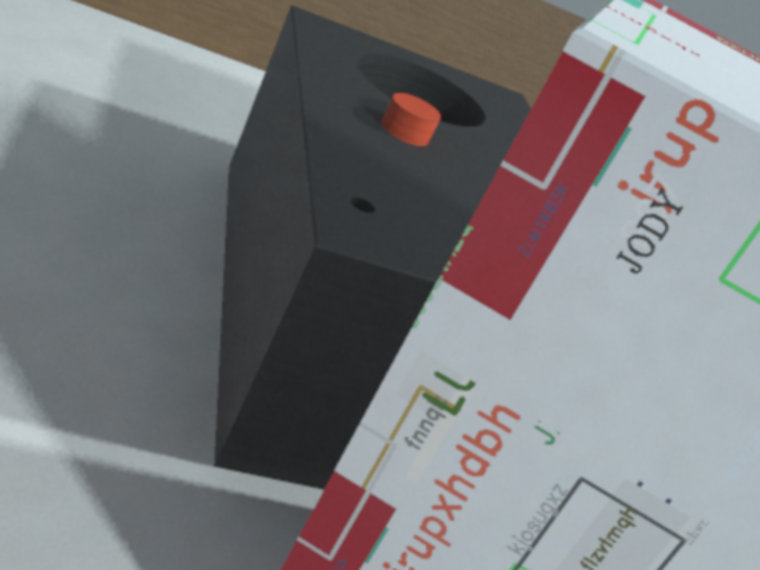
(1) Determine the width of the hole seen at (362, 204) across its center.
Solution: Roughly 0.6 cm.
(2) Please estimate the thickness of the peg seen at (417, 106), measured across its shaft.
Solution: Roughly 1.4 cm.
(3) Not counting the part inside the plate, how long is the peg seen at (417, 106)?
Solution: Roughly 0.8 cm.
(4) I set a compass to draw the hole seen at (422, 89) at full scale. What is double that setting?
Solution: Roughly 4.4 cm.
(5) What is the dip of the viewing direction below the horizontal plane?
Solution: Roughly 29 deg.
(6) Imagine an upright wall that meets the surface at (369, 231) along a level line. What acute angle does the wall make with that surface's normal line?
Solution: Roughly 0 deg.
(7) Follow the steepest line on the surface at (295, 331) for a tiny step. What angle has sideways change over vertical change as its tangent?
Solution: Roughly 0 deg.
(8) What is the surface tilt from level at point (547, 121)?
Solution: Roughly 90 deg.
